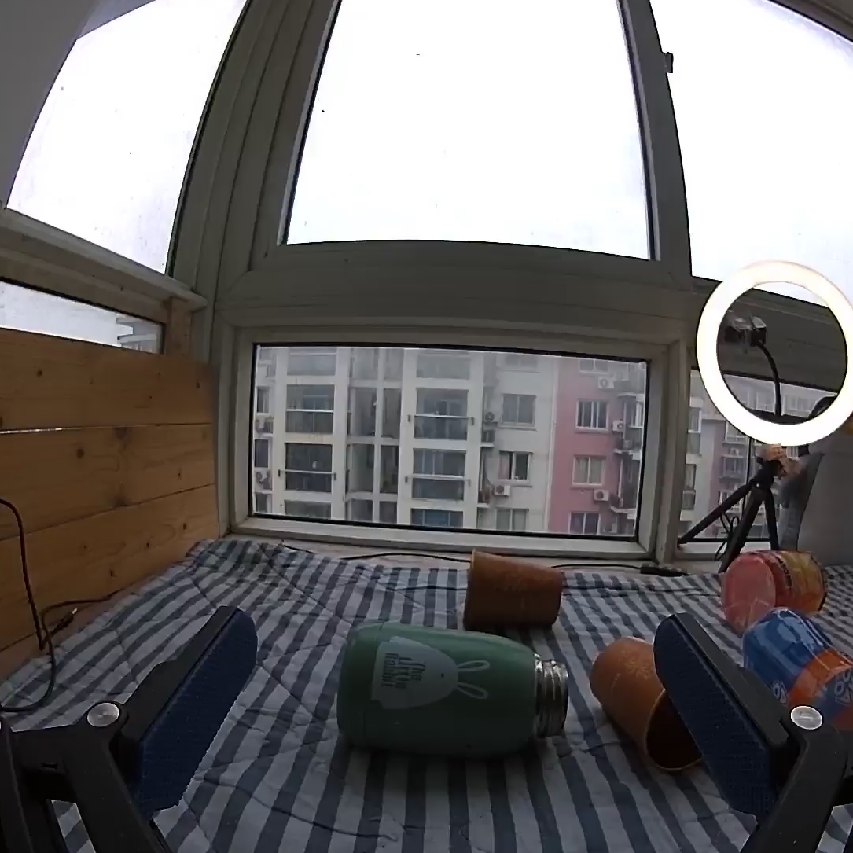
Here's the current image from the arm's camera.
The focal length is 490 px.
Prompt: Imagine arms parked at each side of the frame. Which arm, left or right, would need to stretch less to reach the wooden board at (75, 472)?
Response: Left

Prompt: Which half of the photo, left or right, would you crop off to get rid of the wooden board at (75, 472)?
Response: Left

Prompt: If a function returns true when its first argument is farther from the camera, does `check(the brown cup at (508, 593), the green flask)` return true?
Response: Yes

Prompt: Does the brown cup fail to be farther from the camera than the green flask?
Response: No

